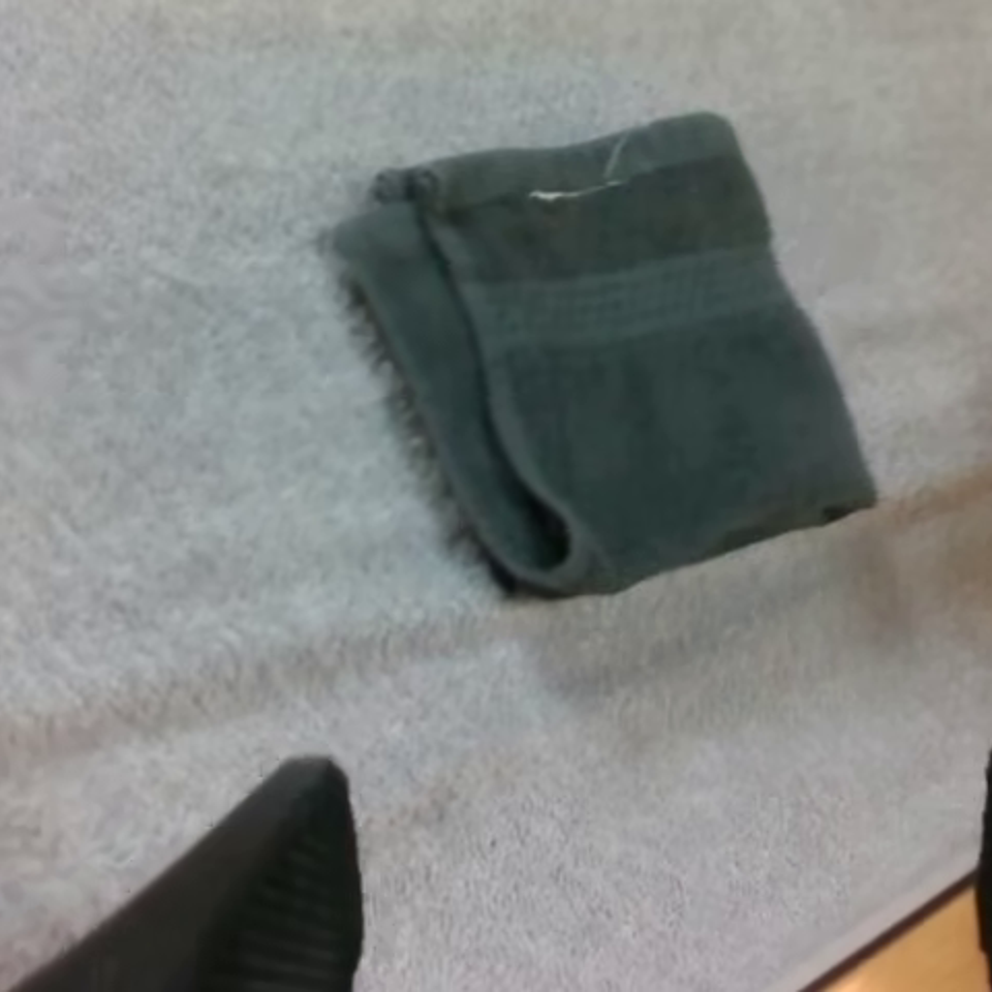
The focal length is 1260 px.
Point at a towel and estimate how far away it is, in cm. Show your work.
Position in the image: (614, 362)
Endpoints: (518, 149), (688, 562)
Apparent size = √((688 - 518)² + (562 - 149)²) = 447 px
Physical size ≈ 14.6 cm
Distance = focal length × physical size / apparent size = 1260 × 14.6 / 447 = 41.2 cm
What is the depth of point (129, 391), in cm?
31.7
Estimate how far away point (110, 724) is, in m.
0.291
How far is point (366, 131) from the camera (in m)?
0.385
